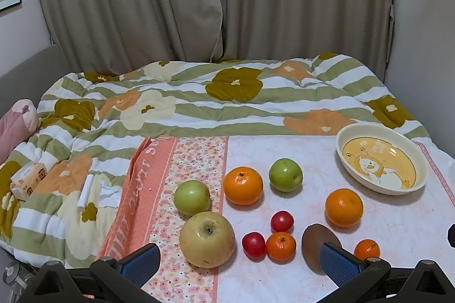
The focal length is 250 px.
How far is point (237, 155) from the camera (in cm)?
47.1
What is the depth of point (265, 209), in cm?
38.2
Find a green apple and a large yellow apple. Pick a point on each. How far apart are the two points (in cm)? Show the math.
Green apple: at (285, 173), depth ≈ 37.4 cm
Large yellow apple: at (207, 240), depth ≈ 28.8 cm
Gap across the image ≈ 13.7 cm
Depth gap = 37.4 - 28.8 = 8.6 cm
Straight-line distance = √(gap across the image² + depth gap²) = √(13.7² + 8.6²) = 16.2 cm
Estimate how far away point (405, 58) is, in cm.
102.7
